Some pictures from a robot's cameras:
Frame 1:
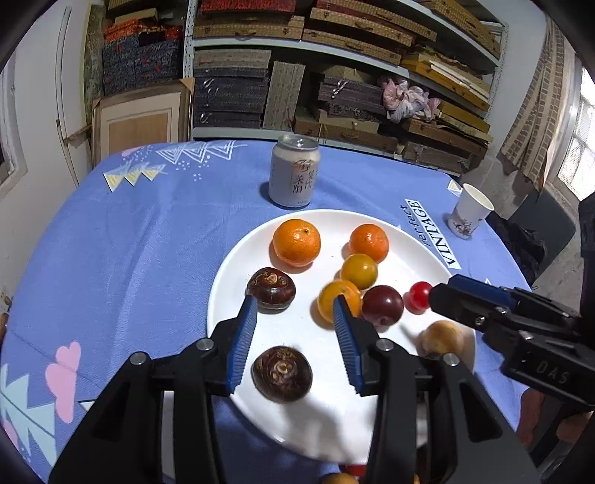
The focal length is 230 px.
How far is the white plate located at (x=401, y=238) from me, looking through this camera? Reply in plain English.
About 262 mm from the camera.
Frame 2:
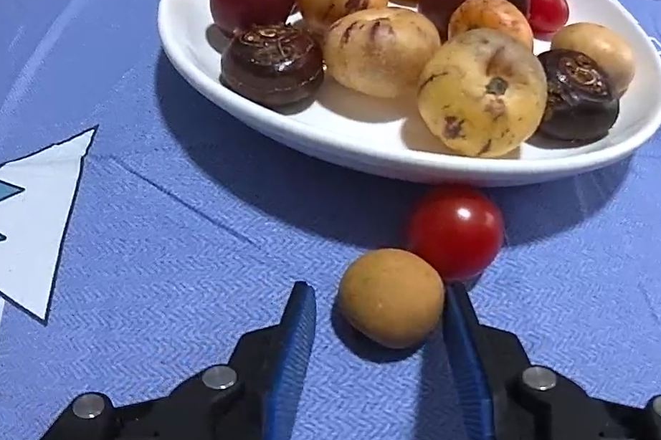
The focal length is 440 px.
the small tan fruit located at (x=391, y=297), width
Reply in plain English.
Around 30 mm, I'd say.
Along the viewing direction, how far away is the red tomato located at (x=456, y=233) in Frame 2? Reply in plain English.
Close to 127 mm.
